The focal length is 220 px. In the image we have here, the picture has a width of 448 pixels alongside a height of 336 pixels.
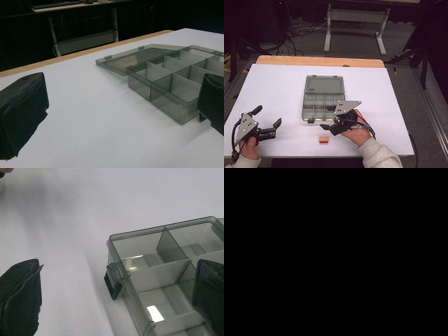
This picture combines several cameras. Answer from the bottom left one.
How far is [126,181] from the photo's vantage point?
37.0cm

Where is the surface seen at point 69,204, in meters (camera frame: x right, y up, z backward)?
(-0.062, 0.069, -0.315)

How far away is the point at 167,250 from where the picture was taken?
9.49 inches

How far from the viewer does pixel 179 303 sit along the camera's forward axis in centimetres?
22.4

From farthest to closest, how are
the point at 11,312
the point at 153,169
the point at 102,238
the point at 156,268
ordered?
1. the point at 153,169
2. the point at 102,238
3. the point at 156,268
4. the point at 11,312

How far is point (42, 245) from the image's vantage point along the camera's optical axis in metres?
0.259

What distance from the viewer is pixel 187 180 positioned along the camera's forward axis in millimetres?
391

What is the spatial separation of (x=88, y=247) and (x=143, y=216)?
9.9 centimetres

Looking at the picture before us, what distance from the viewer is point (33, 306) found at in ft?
0.268

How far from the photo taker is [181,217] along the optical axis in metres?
0.320

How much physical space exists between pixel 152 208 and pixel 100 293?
0.165 m

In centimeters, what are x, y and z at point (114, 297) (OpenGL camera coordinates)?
(0.2, -4.5, -21.4)

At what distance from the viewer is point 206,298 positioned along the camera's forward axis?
0.089 metres

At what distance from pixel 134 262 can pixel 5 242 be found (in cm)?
15.7

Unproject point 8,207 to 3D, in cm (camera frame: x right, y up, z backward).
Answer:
(-14.6, 6.3, -29.8)

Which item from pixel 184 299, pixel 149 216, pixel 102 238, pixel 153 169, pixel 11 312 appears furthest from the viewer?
pixel 153 169

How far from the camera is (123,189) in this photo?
13.89 inches

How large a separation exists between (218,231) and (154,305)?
0.114m

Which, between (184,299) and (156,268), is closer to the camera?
(156,268)

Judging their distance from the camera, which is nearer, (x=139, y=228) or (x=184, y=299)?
(x=184, y=299)

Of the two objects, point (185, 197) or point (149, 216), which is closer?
point (149, 216)

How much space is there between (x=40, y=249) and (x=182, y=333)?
17.7 centimetres

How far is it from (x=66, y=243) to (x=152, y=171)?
9.03 inches
